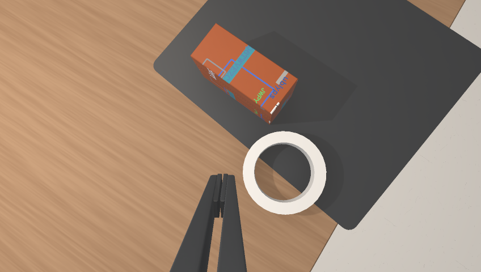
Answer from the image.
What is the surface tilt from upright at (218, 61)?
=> About 90 degrees
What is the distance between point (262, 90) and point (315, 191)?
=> About 14.2 cm
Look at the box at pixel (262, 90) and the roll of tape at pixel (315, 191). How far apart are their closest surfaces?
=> About 1.5 cm
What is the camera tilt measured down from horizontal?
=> About 82 degrees
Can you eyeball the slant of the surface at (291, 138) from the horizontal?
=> About 0 degrees
